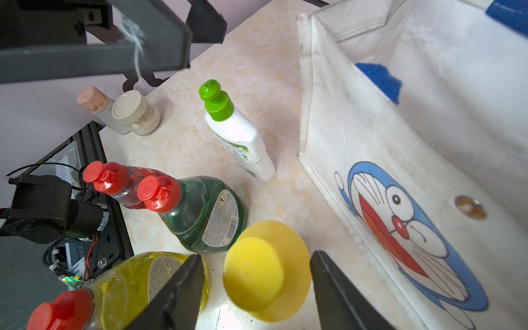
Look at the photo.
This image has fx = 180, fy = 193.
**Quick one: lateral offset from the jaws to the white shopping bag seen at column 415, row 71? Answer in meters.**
right: 0.185 m

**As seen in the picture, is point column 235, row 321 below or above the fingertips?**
below

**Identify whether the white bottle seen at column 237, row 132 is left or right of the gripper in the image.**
left

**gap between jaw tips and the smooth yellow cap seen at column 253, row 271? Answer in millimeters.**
15 mm

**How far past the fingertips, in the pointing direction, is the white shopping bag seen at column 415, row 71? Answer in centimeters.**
17.7 cm

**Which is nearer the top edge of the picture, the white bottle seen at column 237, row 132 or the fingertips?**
the white bottle seen at column 237, row 132

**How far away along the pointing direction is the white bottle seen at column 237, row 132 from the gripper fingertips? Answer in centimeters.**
15.5 cm

